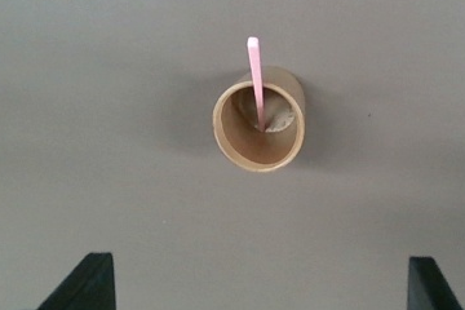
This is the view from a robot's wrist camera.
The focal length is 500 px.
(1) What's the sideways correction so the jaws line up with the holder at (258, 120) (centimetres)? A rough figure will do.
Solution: left: 3
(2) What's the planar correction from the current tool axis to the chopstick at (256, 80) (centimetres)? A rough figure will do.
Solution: left: 2, up: 4
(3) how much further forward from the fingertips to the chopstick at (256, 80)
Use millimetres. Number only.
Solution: 249
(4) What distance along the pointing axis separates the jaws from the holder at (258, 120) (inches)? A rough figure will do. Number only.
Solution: 14
